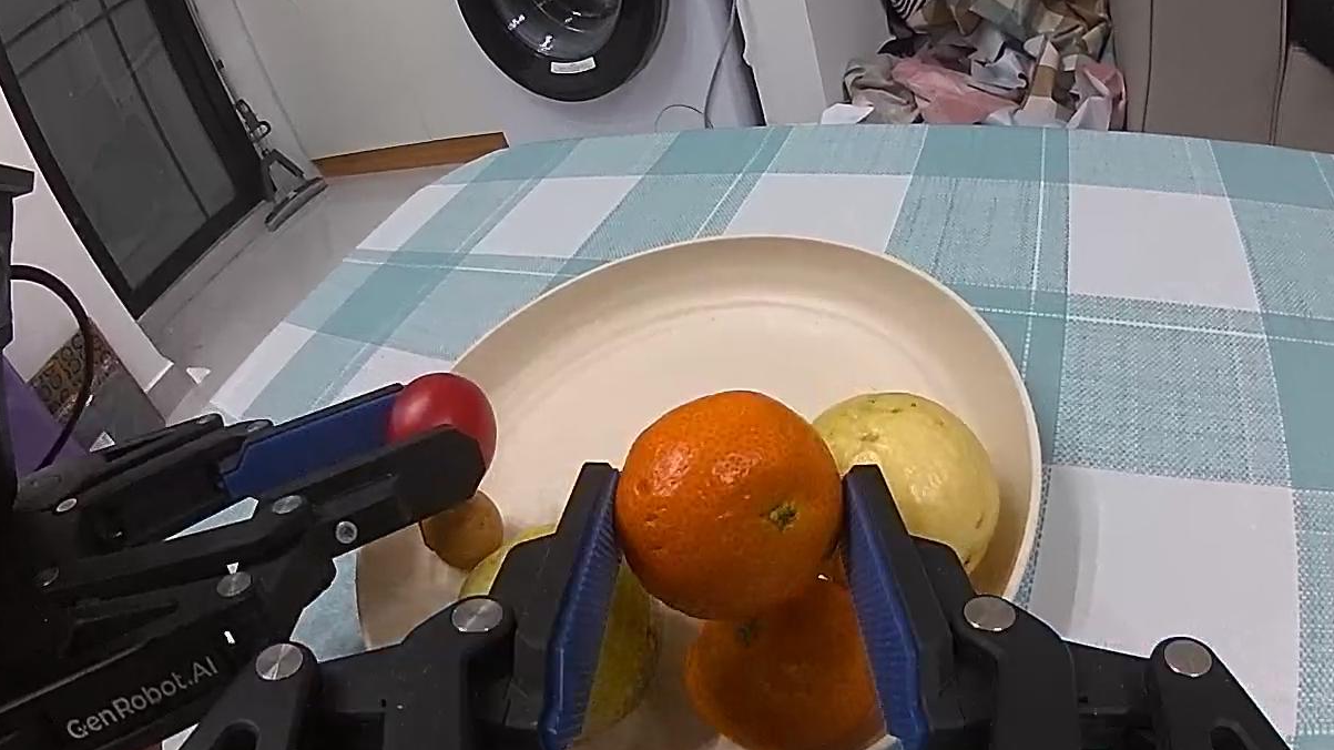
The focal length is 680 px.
Q1. Measuring how far the orange located at (731,483) is from the red tomato located at (429,403), with the tape's end hooked on the red tomato located at (429,403), which way does the tape run across the photo: right or left?
A1. Right

Q2. Which of the two gets the smaller horizontal pixel coordinate, the orange located at (731,483) or the red tomato located at (429,403)?
A2. The red tomato

Q3. A helper must lay a rope straight from the camera to one object. Which requires the shortest rope, the orange located at (731,483) or the red tomato located at (429,403)?
A3. The orange

